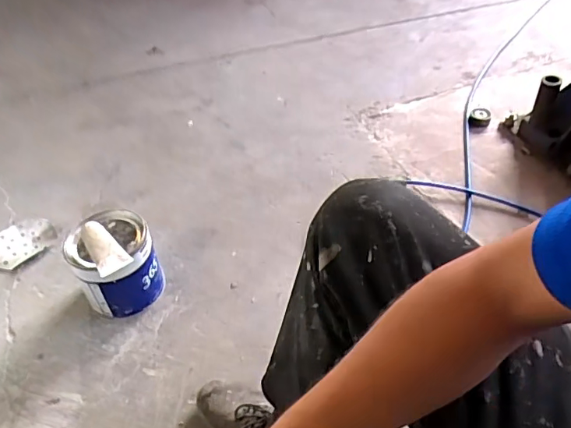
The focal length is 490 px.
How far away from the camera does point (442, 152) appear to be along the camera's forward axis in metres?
1.308

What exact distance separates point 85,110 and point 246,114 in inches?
20.55

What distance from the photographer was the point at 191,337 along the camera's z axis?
933 mm

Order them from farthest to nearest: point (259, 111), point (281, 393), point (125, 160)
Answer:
point (259, 111) > point (125, 160) > point (281, 393)

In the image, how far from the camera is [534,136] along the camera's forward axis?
1290 mm

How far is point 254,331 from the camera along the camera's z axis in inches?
36.41

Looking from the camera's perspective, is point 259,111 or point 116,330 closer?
point 116,330

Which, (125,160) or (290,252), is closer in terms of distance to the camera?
(290,252)

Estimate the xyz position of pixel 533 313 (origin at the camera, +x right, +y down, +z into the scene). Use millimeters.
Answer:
(174, 69, 337)

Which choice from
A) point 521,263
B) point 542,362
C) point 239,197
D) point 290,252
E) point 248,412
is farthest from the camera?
point 239,197

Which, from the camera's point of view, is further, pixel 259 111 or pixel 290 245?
pixel 259 111

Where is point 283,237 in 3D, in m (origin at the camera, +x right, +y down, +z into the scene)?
(-0.003, 0.052, 1.083)

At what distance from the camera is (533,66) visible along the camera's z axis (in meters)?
1.711

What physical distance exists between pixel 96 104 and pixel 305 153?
30.30 inches

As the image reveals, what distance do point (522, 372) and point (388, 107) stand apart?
1.192m

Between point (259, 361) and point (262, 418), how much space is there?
0.558 feet

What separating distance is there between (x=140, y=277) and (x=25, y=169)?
0.669 m

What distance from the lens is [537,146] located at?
1278 mm

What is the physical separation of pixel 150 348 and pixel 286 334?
39.4 cm

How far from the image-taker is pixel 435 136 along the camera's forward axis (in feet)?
4.480

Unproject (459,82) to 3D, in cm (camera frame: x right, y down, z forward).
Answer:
(57.5, -43.3, 161.4)

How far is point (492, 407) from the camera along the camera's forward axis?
0.394 metres

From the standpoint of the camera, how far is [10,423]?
0.823 meters
